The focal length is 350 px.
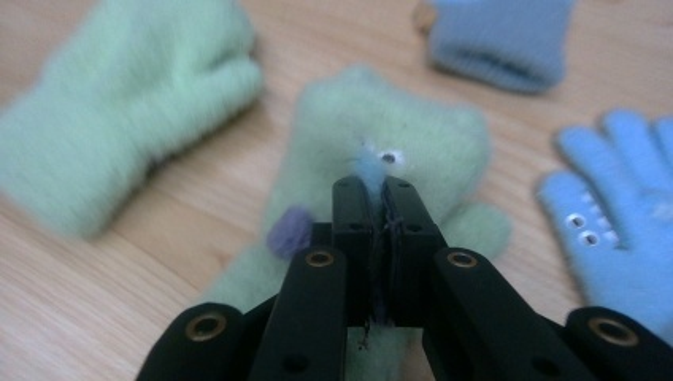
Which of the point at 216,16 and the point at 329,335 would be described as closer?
the point at 329,335

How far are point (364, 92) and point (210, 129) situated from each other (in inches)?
2.53

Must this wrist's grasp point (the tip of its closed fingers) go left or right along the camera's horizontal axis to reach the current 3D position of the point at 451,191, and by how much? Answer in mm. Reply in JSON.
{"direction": "right", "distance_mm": 22}

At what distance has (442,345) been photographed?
6.6cm

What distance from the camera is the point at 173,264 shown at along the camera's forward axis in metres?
0.116

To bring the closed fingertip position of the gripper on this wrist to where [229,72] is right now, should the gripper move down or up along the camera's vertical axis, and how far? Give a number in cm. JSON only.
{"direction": "up", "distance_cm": 5.1}

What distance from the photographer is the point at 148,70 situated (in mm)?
125

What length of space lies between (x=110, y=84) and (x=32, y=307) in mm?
77

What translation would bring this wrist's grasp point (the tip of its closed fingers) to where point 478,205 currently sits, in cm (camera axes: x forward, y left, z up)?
(0.5, -4.0, 0.1)

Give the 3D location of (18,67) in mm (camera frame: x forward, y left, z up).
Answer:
(151, 139, 54)

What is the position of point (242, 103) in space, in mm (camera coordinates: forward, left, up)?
(131, 36, 33)

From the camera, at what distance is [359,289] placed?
7.3 cm

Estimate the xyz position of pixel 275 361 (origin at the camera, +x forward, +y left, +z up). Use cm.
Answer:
(4.6, 0.8, -2.3)

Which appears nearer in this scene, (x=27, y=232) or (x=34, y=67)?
(x=27, y=232)

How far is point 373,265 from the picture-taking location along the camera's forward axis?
0.257 feet

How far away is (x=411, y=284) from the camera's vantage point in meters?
0.073

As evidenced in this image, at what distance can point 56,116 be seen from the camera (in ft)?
0.386

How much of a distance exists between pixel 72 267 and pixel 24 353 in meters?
0.026

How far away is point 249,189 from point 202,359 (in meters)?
0.086

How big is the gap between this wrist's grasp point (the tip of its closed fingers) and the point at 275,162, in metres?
0.043

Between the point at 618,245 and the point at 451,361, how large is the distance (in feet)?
0.309

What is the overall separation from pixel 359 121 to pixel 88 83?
0.103 meters

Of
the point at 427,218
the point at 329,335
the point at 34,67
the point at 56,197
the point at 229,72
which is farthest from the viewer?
the point at 34,67

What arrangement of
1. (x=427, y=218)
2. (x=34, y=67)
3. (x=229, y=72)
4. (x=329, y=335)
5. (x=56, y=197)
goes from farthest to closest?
(x=34, y=67)
(x=229, y=72)
(x=56, y=197)
(x=427, y=218)
(x=329, y=335)

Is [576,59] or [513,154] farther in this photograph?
[576,59]

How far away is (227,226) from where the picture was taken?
12.3 centimetres

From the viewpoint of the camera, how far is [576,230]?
119 mm
